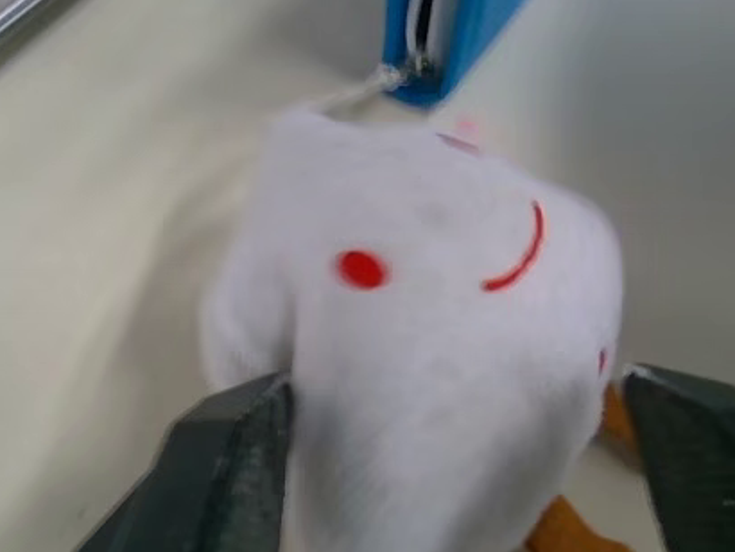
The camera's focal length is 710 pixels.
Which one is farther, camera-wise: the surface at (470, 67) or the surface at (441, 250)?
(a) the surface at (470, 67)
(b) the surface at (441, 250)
a
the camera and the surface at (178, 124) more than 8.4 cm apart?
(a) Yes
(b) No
a
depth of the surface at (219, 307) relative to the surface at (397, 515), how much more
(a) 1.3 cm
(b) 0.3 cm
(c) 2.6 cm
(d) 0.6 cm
c
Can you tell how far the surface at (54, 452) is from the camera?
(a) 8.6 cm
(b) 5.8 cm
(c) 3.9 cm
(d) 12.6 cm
d
